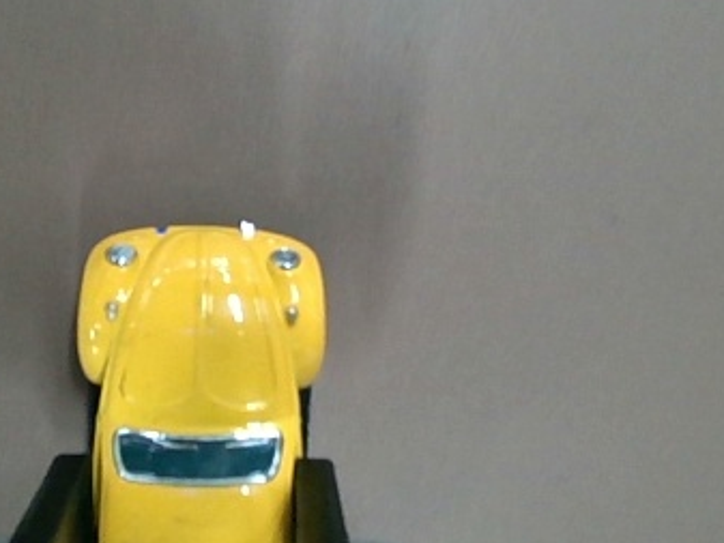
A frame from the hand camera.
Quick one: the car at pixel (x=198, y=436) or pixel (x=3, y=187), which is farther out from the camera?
pixel (x=3, y=187)

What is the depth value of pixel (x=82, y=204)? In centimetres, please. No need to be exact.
17

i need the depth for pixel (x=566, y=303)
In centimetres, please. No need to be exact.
19

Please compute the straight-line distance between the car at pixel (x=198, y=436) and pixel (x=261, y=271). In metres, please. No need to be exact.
0.03

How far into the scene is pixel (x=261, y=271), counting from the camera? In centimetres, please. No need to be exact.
15

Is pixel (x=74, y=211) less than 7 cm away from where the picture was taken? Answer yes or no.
No

